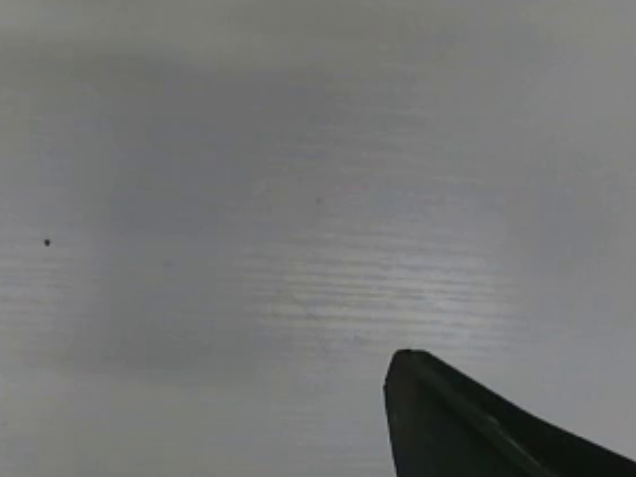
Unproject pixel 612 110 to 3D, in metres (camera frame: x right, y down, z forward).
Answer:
(0.084, -0.037, 0.270)

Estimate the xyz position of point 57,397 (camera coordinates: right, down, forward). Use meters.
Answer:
(-0.076, 0.047, 0.249)

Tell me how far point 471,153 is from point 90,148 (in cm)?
10.8

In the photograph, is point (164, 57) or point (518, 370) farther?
point (518, 370)

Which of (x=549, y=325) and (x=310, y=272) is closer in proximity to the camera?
(x=310, y=272)

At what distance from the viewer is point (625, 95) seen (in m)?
0.270

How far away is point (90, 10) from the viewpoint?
214 millimetres

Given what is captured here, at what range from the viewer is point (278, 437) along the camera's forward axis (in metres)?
0.277

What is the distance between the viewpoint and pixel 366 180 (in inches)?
10.00

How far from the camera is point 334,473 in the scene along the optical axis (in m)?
0.289

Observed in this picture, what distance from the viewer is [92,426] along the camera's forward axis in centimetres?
25.6

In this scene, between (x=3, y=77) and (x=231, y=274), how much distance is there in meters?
0.084

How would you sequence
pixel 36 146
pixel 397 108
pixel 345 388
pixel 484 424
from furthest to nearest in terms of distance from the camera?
pixel 345 388, pixel 397 108, pixel 36 146, pixel 484 424

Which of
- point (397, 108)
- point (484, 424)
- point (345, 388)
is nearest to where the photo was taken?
point (484, 424)

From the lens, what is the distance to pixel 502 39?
0.251m

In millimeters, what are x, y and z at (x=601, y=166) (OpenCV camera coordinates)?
(83, -21, 277)

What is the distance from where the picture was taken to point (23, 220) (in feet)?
0.746

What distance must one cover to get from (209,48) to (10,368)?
10.6cm

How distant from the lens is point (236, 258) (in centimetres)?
25.1

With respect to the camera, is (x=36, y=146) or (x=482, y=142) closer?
(x=36, y=146)

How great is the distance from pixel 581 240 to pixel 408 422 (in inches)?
6.39

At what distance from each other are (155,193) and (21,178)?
3.6 cm
